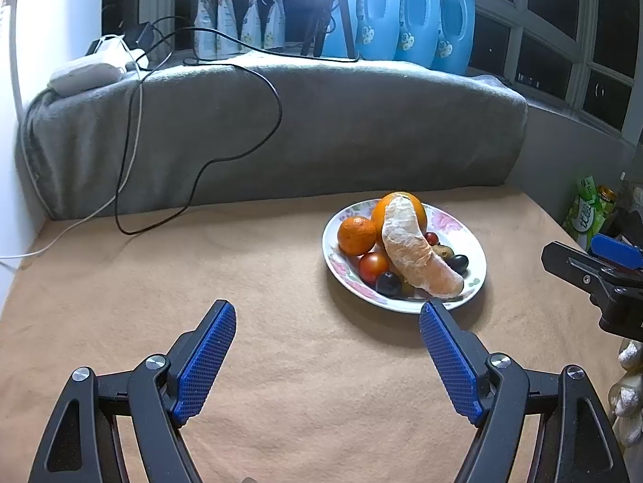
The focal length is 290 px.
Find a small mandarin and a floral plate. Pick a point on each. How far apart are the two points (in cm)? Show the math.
Small mandarin: pixel (357, 235), depth ~ 28.2 cm
Floral plate: pixel (474, 252), depth ~ 29.3 cm
Difference in the image plane ~ 13.6 cm
Depth difference = 29.3 - 28.2 = 1.1 cm
Straight-line distance = sqrt(difference in the image plane**2 + depth difference**2) = sqrt(13.6**2 + 1.1**2) = 13.6 cm
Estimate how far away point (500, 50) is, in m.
1.025
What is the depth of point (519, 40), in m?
0.966
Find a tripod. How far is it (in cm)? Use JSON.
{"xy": [329, 9], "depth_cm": 37.5}
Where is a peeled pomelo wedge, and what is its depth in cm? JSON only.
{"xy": [415, 250], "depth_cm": 25.0}
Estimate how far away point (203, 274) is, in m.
0.283
